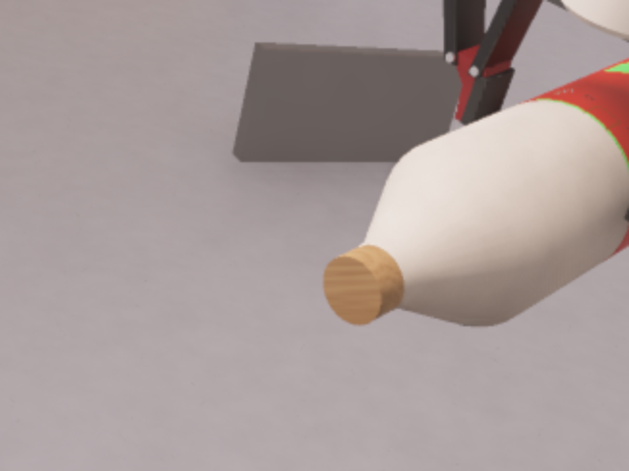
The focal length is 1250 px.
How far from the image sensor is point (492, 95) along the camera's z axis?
628 mm

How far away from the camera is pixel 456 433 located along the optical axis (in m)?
2.459

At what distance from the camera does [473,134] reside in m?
0.564

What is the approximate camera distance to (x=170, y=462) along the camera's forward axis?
2.163 m

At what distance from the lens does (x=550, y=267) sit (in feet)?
1.805

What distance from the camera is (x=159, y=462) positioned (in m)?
2.156
